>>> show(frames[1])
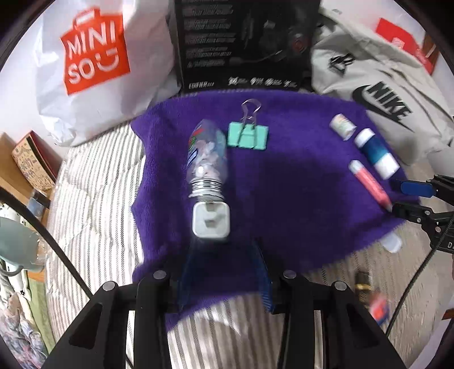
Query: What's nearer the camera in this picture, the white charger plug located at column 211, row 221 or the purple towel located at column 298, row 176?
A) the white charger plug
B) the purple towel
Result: A)
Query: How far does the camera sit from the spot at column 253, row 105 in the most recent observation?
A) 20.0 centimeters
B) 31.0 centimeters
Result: A)
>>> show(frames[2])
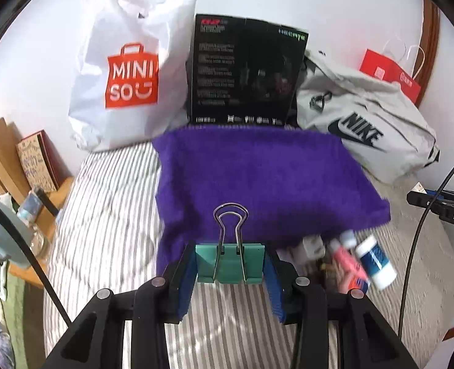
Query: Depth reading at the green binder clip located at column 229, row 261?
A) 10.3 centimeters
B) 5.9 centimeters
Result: A)
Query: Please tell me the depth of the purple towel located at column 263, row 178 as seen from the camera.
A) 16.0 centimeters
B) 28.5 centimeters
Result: B)
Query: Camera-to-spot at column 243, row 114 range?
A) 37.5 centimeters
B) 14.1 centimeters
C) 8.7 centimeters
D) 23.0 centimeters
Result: A)
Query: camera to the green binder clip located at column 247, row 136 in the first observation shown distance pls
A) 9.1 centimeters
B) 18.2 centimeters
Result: B)
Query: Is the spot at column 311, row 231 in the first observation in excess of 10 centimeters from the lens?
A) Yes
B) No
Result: A)
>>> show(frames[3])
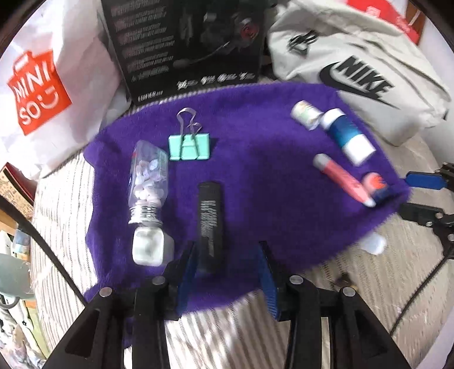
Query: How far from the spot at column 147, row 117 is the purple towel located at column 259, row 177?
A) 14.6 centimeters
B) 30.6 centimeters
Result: A)
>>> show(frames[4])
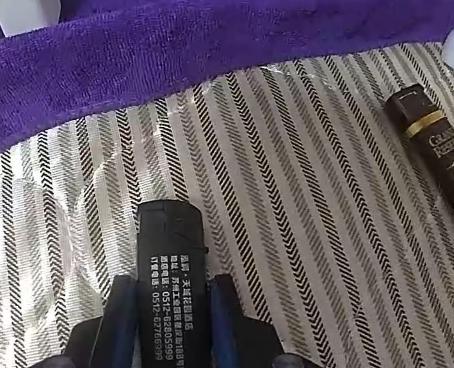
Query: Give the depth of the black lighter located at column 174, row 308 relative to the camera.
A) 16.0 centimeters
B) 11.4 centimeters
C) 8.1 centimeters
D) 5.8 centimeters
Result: B)
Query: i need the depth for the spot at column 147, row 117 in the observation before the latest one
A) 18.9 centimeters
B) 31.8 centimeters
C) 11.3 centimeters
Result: A)
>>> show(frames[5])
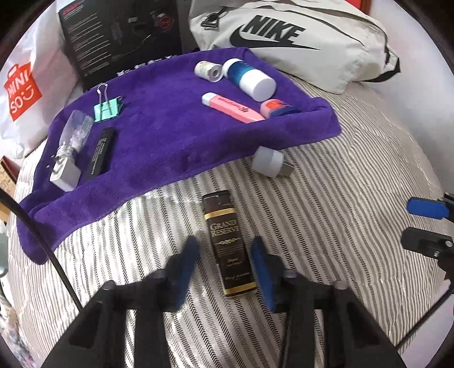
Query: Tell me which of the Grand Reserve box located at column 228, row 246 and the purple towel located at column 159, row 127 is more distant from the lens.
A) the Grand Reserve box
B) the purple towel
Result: B)
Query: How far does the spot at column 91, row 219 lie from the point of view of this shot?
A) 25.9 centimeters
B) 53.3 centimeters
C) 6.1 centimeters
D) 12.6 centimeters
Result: D)
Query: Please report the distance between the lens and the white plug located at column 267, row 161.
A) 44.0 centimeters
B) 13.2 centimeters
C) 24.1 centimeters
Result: B)
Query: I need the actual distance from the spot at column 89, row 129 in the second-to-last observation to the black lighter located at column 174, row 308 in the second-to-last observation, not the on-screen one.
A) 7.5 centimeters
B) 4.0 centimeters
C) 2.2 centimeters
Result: A)
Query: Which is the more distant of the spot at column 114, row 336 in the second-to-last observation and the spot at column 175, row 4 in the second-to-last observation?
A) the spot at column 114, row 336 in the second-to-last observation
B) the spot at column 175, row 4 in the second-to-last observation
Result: B)
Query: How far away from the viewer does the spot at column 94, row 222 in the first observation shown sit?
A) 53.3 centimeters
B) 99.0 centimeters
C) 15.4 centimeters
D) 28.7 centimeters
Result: C)
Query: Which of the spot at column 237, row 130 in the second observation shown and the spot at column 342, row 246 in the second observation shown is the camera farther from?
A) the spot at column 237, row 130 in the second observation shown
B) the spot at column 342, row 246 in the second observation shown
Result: A)
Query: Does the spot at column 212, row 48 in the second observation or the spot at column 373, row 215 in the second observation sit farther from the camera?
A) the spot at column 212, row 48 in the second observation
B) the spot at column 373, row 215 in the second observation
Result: A)
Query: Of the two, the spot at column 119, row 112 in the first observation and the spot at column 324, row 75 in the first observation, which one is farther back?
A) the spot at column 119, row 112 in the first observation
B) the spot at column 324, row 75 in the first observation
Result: B)
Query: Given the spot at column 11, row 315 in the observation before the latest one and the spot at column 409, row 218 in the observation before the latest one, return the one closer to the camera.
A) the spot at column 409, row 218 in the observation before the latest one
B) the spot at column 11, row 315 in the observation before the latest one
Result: B)
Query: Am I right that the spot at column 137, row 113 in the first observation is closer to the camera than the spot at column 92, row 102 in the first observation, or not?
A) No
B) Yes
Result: A)
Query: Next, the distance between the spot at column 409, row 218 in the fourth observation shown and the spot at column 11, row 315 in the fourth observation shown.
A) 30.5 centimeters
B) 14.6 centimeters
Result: B)
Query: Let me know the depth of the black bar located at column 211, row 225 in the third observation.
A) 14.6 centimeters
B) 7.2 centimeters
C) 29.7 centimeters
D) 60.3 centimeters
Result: A)
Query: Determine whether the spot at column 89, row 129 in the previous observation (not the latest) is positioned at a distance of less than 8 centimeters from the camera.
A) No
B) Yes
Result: A)
